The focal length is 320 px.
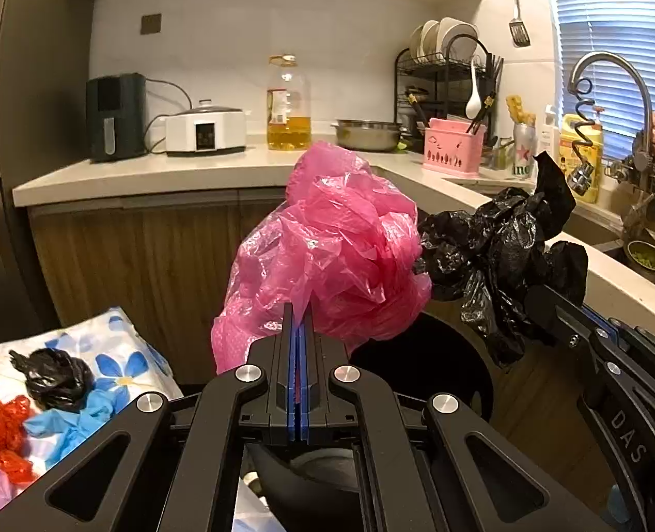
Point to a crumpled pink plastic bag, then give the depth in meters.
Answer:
[332,252], 0.114 meters

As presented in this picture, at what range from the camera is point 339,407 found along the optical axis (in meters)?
0.08

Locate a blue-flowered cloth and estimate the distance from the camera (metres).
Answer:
(115, 350), 0.333 metres

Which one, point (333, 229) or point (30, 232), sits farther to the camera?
point (30, 232)

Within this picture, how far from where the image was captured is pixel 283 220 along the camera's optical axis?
4.77 inches

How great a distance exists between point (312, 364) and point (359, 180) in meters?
0.08

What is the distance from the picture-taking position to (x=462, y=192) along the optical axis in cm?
51.4

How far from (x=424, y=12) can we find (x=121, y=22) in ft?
4.44

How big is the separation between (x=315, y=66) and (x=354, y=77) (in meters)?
0.17

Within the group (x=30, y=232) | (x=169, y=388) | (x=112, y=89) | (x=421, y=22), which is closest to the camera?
(x=169, y=388)

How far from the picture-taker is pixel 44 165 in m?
0.63

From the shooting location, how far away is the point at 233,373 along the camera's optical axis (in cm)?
8.0

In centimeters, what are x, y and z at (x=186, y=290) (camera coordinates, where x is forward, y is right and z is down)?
(76.9, -36.7, 6.9)

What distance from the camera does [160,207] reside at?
26.00 inches

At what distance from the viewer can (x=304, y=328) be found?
0.11 metres

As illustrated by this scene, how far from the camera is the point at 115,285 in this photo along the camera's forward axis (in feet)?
2.32

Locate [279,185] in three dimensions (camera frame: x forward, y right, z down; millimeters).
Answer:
(701, -110, -185)

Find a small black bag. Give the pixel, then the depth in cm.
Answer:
(53, 379), 21.5 cm

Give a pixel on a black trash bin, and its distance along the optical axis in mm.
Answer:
[451, 365], 302 mm

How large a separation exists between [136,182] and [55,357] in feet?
1.60

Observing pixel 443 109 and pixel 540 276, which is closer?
pixel 540 276
